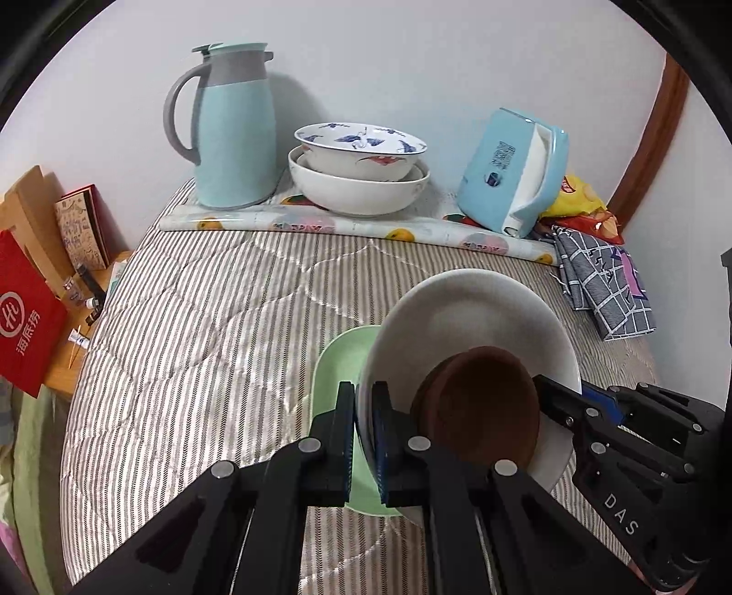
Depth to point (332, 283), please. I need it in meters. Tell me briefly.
Looks like 0.298 m.
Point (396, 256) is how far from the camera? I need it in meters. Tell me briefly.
0.337 m or so.
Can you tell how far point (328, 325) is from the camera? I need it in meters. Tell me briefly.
0.266 m from the camera.
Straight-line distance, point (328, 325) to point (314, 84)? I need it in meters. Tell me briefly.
About 0.379 m.
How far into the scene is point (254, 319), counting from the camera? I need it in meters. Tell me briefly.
The depth is 0.258 m.
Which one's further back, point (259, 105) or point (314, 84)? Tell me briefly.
Point (314, 84) lies farther out.
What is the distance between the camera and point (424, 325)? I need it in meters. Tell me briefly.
Estimated at 0.134 m.
